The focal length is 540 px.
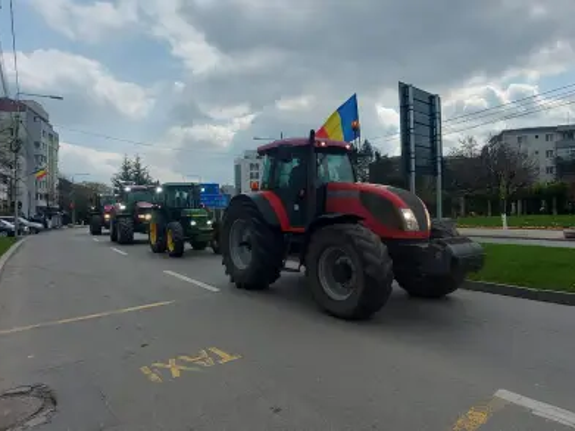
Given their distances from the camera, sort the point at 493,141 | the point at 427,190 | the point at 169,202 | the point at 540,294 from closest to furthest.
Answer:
the point at 540,294, the point at 169,202, the point at 427,190, the point at 493,141

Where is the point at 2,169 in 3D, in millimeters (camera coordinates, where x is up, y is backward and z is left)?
(4763, -56909, 29772)

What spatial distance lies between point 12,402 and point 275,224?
5.00 metres

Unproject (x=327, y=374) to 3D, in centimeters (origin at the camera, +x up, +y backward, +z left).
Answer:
(-144, -487, -36)

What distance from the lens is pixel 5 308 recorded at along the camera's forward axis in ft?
28.6

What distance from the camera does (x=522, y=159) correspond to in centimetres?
6205

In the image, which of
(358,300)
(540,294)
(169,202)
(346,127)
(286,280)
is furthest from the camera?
(169,202)

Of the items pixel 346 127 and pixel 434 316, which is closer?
pixel 434 316

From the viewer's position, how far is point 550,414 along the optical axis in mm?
3874

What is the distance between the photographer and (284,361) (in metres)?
5.31

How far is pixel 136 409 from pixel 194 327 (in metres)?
2.68

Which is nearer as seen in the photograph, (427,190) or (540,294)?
(540,294)

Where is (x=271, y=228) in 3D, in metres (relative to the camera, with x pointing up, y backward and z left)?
(-0.22, -9.02, 0.27)

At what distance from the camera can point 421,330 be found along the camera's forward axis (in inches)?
254

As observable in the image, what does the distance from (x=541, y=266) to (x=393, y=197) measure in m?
5.00

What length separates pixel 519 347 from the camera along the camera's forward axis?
568 cm

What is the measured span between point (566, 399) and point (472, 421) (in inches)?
37.8

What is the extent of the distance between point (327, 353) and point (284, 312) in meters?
2.16

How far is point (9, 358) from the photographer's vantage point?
228 inches

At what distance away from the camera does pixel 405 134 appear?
50.1ft

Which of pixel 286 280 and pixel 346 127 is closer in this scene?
pixel 286 280

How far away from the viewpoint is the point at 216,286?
1025 centimetres

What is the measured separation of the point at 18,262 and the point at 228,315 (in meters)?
11.0
